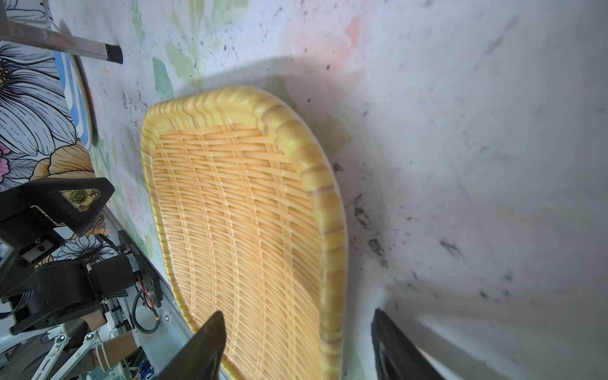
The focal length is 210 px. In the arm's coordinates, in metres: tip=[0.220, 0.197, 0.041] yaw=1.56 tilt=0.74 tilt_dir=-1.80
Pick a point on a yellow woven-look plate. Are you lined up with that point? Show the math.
Yellow woven-look plate: at (248, 209)
Spot straight below the gripper: (314, 304)
Offset right in the picture ≈ -0.051 m
Offset up in the picture ≈ 0.032 m
Picture right, in the arm's axes = (cos(yaw), sin(yaw)) = (cos(1.56), sin(1.56)) = (0.011, 1.000)
Picture up, in the arm's axes = (-sin(yaw), cos(yaw)) = (-1.000, 0.011)
Move = offset right × picture right + offset up × picture up = -0.051 × (0.011, 1.000) + 0.032 × (-1.000, 0.011) = (-0.033, -0.051) m
New position = tip + move = (0.220, 0.197) + (-0.033, -0.051) = (0.187, 0.146) m
Length of the move = √((-0.033)² + (-0.051)²) = 0.061 m
Lined up (within 0.02 m)? 0.061 ≥ 0.02, so no
